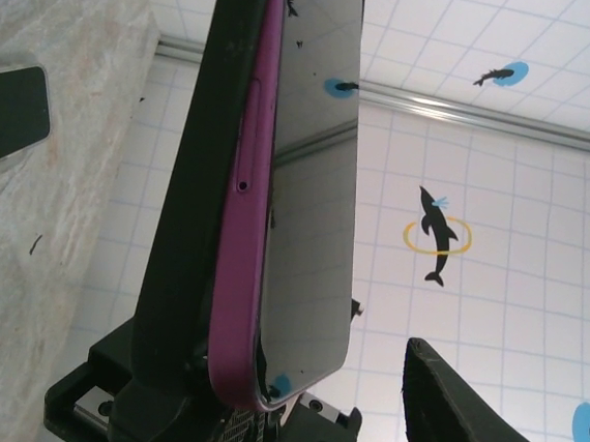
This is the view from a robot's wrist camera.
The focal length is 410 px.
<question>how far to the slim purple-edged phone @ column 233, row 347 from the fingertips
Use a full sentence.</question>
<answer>The slim purple-edged phone @ column 233, row 347 lies roughly 38 mm from the fingertips.</answer>
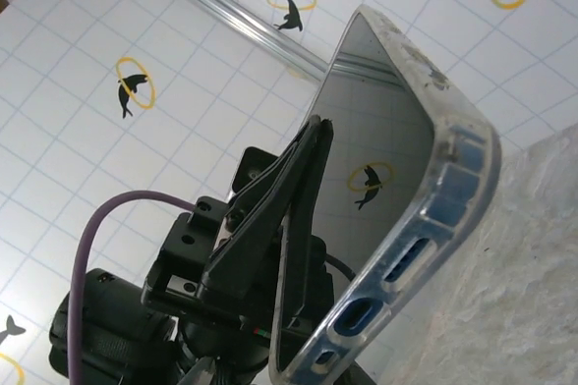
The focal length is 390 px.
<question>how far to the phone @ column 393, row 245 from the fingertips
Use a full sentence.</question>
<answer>The phone @ column 393, row 245 lies roughly 47 mm from the fingertips.</answer>
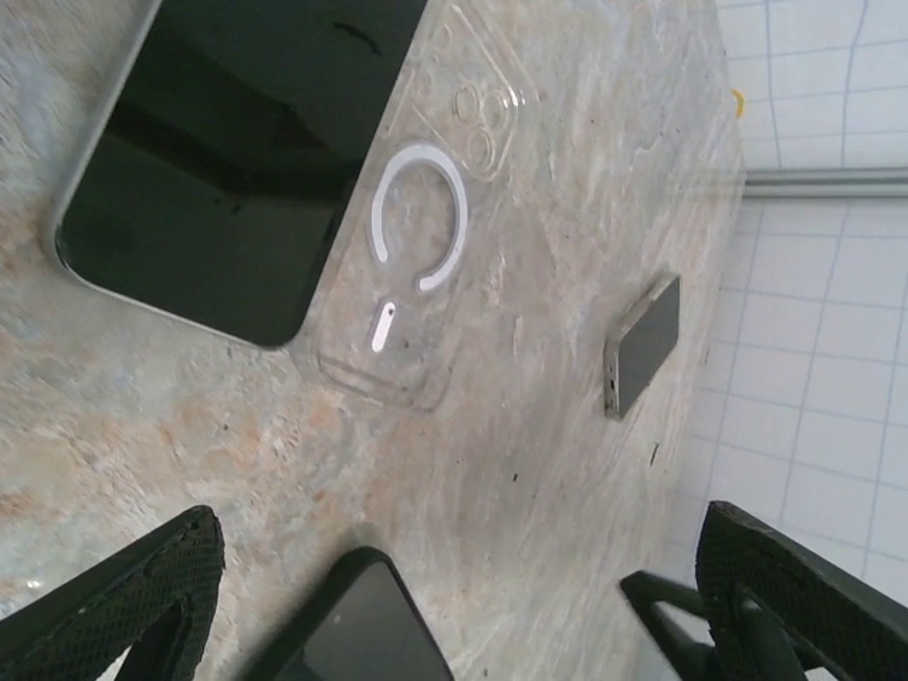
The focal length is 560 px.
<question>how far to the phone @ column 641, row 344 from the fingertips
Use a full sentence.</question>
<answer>The phone @ column 641, row 344 lies roughly 375 mm from the fingertips.</answer>
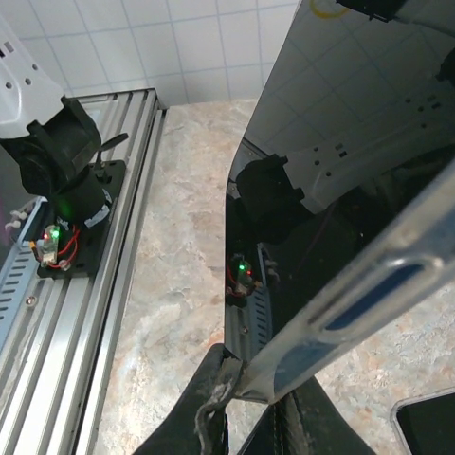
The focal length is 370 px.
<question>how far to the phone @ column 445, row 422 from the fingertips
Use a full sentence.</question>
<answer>The phone @ column 445, row 422 lies roughly 267 mm from the fingertips.</answer>
